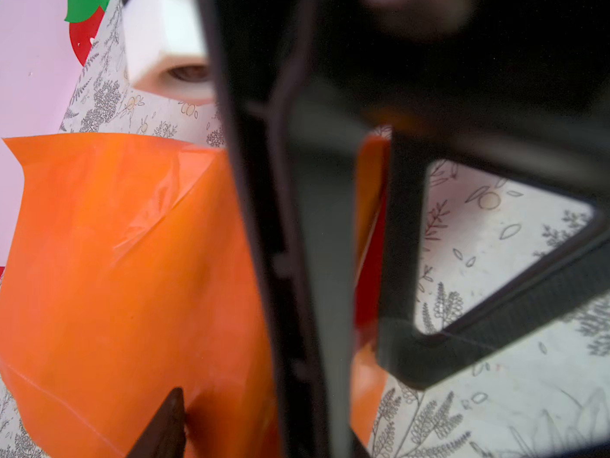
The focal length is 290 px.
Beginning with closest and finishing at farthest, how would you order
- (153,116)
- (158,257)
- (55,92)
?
(158,257) → (153,116) → (55,92)

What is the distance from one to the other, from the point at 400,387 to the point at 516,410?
1.49 inches

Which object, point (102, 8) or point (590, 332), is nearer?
point (590, 332)

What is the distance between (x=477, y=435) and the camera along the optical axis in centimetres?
12.2

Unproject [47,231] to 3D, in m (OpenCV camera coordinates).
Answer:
(-0.128, 0.001, 0.125)

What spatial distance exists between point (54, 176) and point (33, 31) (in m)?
0.318

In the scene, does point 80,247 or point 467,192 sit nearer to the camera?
point 80,247

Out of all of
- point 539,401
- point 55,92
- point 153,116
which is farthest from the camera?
point 55,92

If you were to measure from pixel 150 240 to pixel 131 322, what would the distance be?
2.9 cm

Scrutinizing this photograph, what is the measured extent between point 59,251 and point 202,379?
0.097 metres

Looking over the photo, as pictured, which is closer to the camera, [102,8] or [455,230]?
[455,230]

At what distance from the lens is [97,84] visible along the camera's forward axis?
0.980ft

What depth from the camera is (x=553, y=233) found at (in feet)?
0.416

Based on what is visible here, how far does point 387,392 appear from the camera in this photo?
0.442 ft

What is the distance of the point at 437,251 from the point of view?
13.9 centimetres

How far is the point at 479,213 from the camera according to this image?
0.446 feet

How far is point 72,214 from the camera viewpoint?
12.0cm

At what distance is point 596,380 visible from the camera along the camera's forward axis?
11.6 cm

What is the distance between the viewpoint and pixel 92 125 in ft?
0.938

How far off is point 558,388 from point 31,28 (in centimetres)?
51.7

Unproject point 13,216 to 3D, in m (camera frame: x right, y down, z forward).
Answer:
(-0.372, -0.016, 0.314)

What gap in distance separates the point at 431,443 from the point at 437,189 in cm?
9.8

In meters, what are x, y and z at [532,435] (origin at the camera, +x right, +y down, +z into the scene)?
(0.078, 0.068, 0.118)
